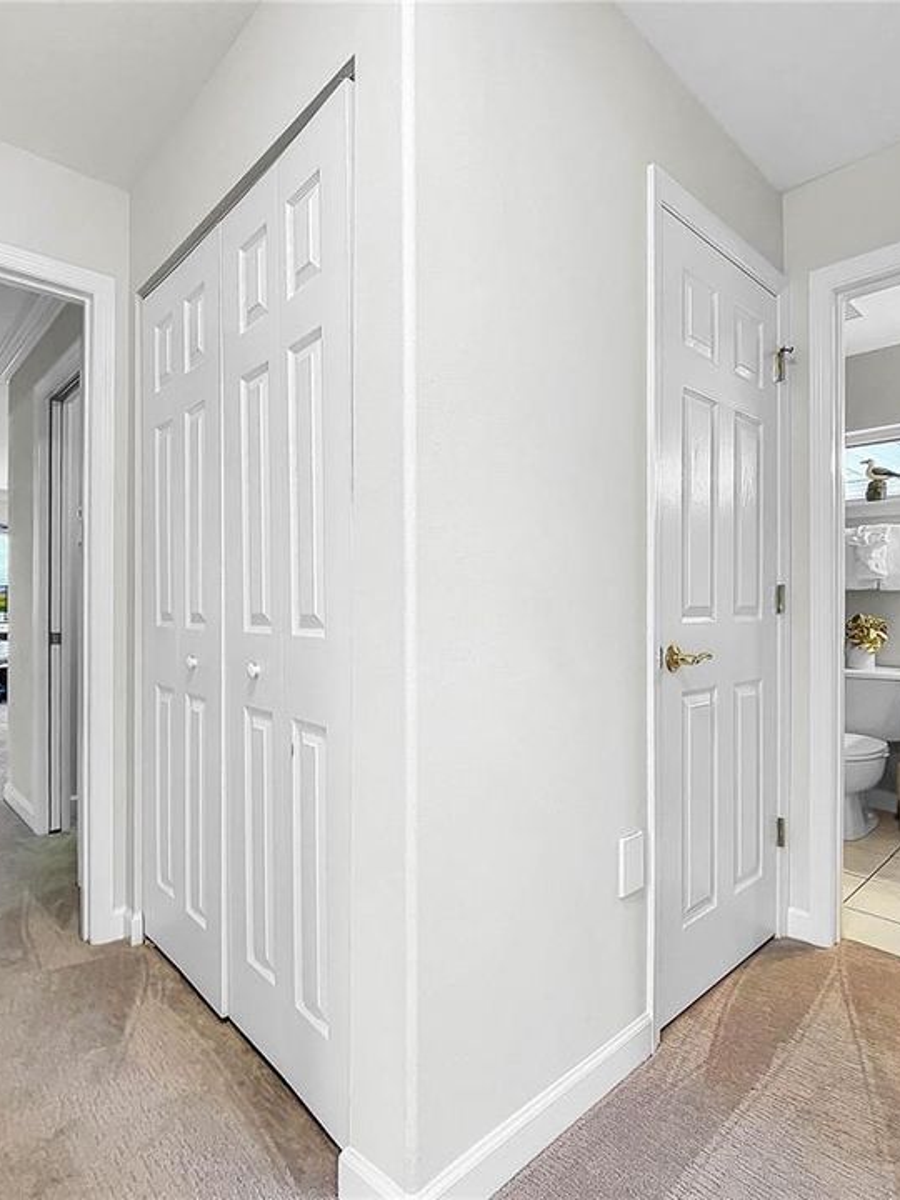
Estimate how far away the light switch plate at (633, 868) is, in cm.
162.5
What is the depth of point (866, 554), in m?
3.639
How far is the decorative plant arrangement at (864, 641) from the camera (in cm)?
357.5
